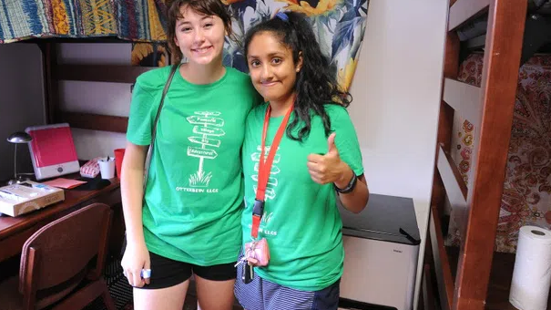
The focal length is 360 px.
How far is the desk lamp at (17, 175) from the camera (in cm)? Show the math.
Edge pixels: (18, 131), (22, 182)
Real size ~ 26.5 cm
Apparent size = sqrt((22 - 18)**2 + (182 - 131)**2) = 51 px
Depth = focal length * real size / apparent size = 360 * 26.5 / 51 = 187.1 cm
